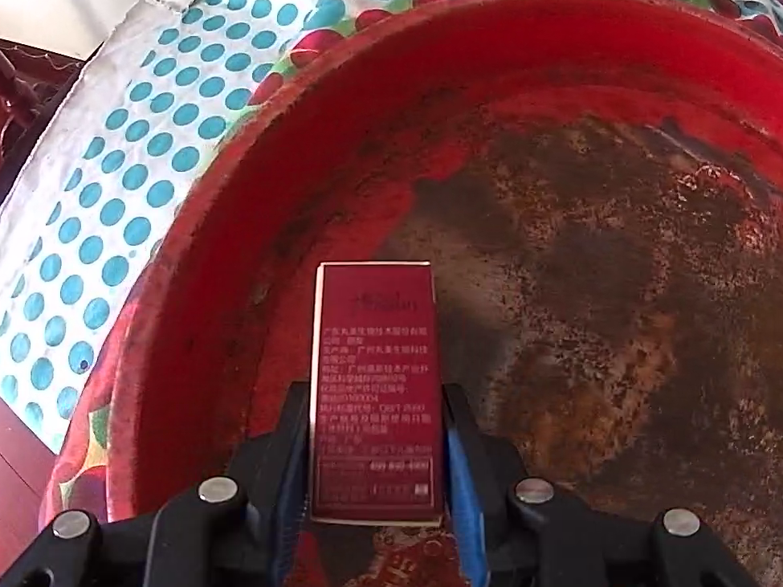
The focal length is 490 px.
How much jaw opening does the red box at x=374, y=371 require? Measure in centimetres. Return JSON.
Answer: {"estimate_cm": 3.0}
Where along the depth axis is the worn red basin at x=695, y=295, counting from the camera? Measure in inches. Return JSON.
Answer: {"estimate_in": 6.0}
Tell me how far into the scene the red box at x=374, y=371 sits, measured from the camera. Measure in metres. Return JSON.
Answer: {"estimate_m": 0.114}
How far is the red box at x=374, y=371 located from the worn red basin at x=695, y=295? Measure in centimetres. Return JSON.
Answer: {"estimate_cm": 12.4}
